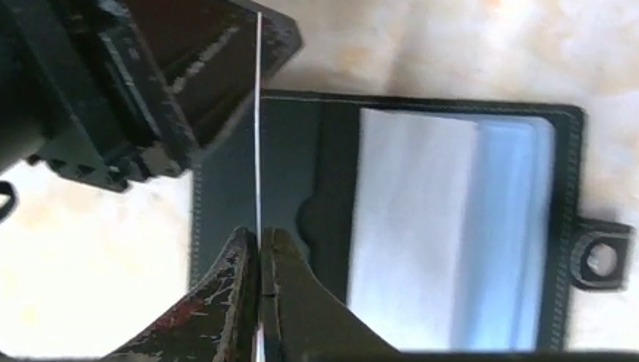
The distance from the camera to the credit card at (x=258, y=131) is 10.4 inches.
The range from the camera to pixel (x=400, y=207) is 10.0 inches.
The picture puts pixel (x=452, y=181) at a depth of 9.7 inches.
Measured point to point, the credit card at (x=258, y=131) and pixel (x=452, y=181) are 3.2 inches apart.
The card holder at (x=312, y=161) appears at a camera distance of 10.2 inches.
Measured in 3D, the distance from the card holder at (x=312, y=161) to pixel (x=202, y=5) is 3.2 inches.
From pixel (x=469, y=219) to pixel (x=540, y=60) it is 2.5 inches.
